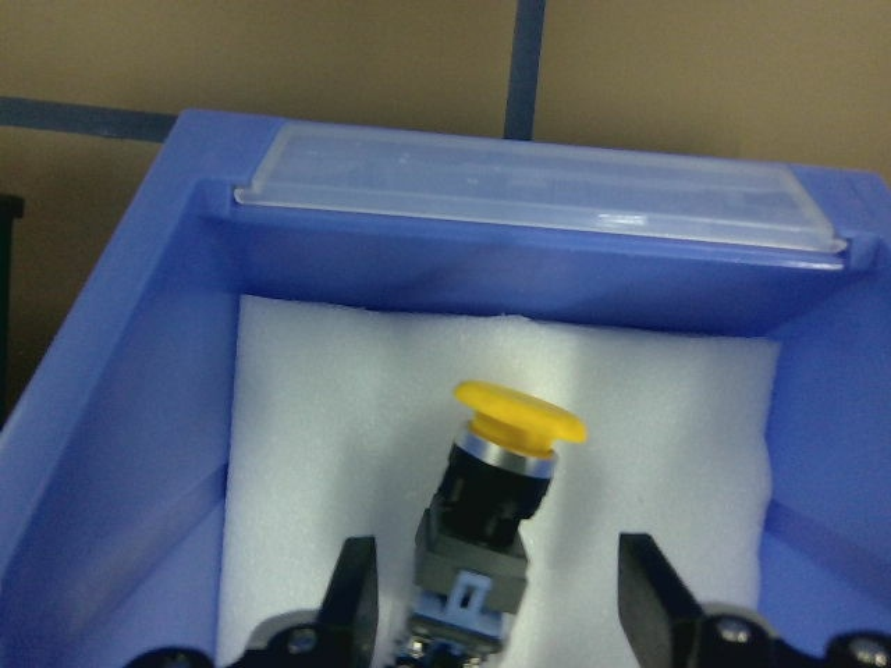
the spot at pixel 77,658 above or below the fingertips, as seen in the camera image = below
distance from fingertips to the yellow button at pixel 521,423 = 4 centimetres
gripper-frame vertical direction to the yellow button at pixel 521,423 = up
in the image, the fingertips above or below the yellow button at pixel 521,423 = below
